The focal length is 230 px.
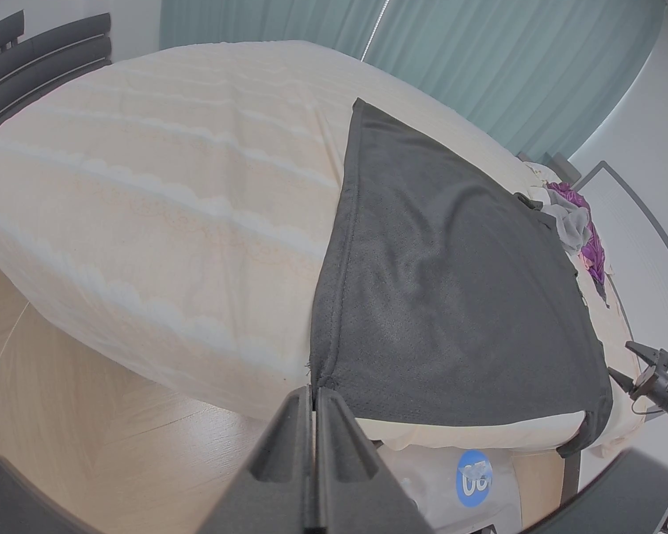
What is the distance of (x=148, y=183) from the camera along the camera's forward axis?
127mm

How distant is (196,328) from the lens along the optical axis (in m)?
0.109

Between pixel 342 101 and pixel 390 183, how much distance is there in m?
0.233

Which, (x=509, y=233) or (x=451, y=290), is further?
(x=509, y=233)

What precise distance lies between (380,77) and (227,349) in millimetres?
1028

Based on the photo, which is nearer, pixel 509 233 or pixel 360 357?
pixel 360 357

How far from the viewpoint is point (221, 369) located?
0.385 feet

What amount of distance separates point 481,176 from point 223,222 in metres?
0.461

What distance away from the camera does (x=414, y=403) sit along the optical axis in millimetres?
123

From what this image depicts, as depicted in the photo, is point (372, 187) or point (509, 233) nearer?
point (372, 187)

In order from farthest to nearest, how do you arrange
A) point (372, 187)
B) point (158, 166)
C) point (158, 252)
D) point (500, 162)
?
1. point (500, 162)
2. point (372, 187)
3. point (158, 166)
4. point (158, 252)

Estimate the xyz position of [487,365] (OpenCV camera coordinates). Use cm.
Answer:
(12.2, 7.6, 15.3)

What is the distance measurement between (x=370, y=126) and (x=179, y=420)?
25.17 inches

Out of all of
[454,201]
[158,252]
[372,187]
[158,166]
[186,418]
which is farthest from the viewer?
[186,418]

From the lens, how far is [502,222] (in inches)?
12.23

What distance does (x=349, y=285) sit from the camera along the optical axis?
0.142 metres

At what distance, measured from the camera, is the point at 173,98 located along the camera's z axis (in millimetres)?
198

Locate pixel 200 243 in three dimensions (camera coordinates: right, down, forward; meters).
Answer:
(-0.079, -0.015, 0.123)

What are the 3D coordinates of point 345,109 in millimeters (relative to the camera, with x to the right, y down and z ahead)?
(21, -251, 326)

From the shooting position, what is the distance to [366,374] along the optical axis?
11.8cm

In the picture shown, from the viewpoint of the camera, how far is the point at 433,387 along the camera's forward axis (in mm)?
130

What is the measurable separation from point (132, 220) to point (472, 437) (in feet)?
0.999

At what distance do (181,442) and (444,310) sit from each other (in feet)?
1.741
